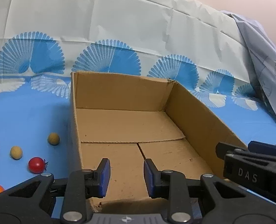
Distance from camera to the surface at 195,75 minus distance to the surface at 222,151: what is it in meters? Answer: Estimated 0.649 meters.
what depth is the open brown cardboard box at 197,111 at
Measure in meters. Answer: The open brown cardboard box at 197,111 sits about 0.428 meters away.
If I'm looking through this camera, how far away is the surface at 209,39 in meters? Answer: It's roughly 0.807 meters from the lens.
So how far away from us is the small round fruits at 36,164 in this picture in meters? Answer: I'd estimate 0.288 meters.
Range to the surface at 62,25 in meters? Answer: About 0.563 meters from the camera.
Work out how far the surface at 204,89 is from the camera's viewpoint. Measure in meters. Answer: The depth is 0.897 meters.
